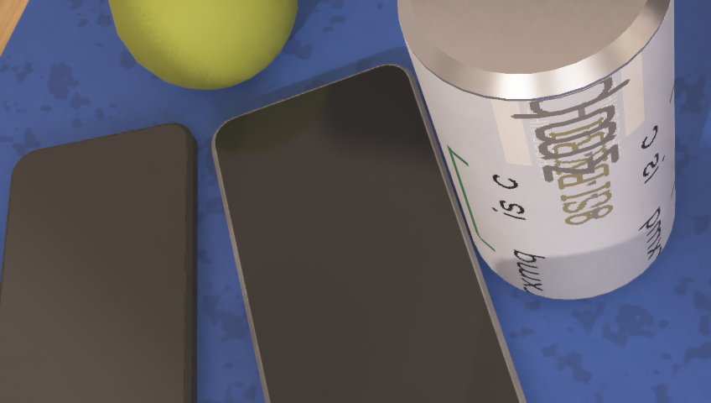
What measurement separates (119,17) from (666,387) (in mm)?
221

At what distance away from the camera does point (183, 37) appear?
38.8 centimetres

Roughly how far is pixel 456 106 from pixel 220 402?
14.8 centimetres

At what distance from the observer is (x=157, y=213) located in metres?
0.404

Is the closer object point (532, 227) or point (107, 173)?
point (532, 227)

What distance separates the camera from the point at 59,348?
38.7 cm

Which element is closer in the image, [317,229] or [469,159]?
[469,159]

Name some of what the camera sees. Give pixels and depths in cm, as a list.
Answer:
- can (554, 133): 27.0 cm

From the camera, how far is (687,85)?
0.386 metres

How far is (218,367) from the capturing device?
37.8cm

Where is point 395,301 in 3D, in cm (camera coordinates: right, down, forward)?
(1.3, 3.2, 36.4)

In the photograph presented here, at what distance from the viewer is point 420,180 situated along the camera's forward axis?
384 millimetres

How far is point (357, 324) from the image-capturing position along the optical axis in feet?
1.193

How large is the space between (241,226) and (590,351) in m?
0.125

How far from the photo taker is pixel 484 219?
0.328 m

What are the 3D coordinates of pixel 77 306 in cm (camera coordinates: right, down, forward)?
(-9.6, 3.6, 39.3)

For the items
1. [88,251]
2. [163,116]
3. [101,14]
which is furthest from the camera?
[101,14]

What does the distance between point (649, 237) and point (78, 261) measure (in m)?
0.196
